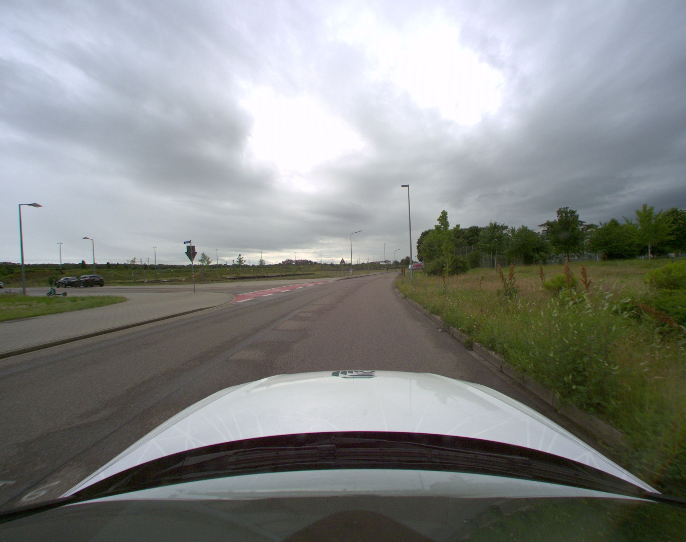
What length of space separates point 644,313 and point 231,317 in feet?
30.1

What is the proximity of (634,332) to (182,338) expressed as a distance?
776 cm

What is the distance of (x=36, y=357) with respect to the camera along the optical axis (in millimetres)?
4788

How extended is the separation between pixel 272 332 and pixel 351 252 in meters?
48.0

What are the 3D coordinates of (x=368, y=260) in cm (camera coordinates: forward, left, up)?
(6969, -674, 265)

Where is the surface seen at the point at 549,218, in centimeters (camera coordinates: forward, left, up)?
(4012, -3182, 794)

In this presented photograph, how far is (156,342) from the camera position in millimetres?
5544

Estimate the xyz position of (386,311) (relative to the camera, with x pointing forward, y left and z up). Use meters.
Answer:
(8.67, -1.43, -1.31)

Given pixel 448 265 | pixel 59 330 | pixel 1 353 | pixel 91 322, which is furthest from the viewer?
pixel 448 265

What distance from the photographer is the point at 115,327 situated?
23.5ft

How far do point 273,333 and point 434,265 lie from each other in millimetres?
18691

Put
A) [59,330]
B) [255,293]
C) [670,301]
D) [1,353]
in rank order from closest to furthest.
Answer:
1. [670,301]
2. [1,353]
3. [59,330]
4. [255,293]

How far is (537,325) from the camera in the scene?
2823 millimetres

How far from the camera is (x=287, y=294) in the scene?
15.5m

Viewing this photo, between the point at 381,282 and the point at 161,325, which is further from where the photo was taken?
the point at 381,282

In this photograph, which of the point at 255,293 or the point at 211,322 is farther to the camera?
the point at 255,293

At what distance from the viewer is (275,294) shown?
50.0 ft

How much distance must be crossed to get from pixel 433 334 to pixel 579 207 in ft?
157

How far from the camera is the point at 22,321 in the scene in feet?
25.8

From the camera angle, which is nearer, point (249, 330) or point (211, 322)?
point (249, 330)

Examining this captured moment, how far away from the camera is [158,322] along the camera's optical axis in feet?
25.4

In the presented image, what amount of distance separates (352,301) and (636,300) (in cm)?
861

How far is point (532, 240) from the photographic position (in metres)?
54.9
